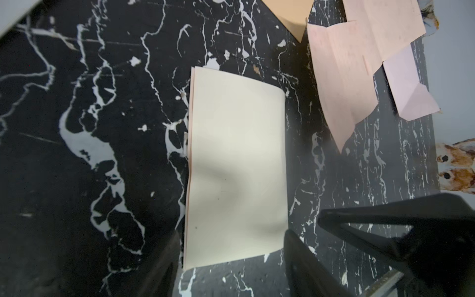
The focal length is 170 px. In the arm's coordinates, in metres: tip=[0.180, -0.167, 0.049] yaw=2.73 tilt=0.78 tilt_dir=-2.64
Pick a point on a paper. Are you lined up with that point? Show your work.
Paper: at (236, 225)
Spot straight below the gripper: (207, 221)
Gap right in the image ≈ 0.026 m
Gap up in the image ≈ -0.006 m
Image right, in the arm's axes = (cos(yaw), sin(yaw)) = (cos(2.73), sin(2.73)) = (-0.916, 0.400)
Image up, in the arm's axes = (-sin(yaw), cos(yaw)) = (-0.400, -0.916)
Move = gap right · image right + gap up · image up = 0.026 · (-0.916, 0.400) + (-0.006) · (-0.400, -0.916) = (-0.021, 0.016) m
New position = tip + move = (0.180, -0.167) + (-0.021, 0.016) = (0.159, -0.151) m
Distance to move = √((-0.021)² + 0.016²) = 0.026 m
Lined up (within 0.02 m)? 0.026 ≥ 0.02, so no
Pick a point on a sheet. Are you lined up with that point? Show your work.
Sheet: at (345, 86)
Spot straight below the gripper: (207, 221)
Gap right in the image ≈ 0.213 m
Gap up in the image ≈ 0.150 m
Image right, in the arm's axes = (cos(yaw), sin(yaw)) = (cos(2.73), sin(2.73)) = (-0.916, 0.400)
Image up, in the arm's axes = (-sin(yaw), cos(yaw)) = (-0.400, -0.916)
Move = gap right · image right + gap up · image up = 0.213 · (-0.916, 0.400) + 0.150 · (-0.400, -0.916) = (-0.255, -0.052) m
New position = tip + move = (0.180, -0.167) + (-0.255, -0.052) = (-0.075, -0.219) m
Distance to move = √((-0.255)² + (-0.052)²) = 0.260 m
Lined up (within 0.02 m)? 0.260 ≥ 0.02, so no
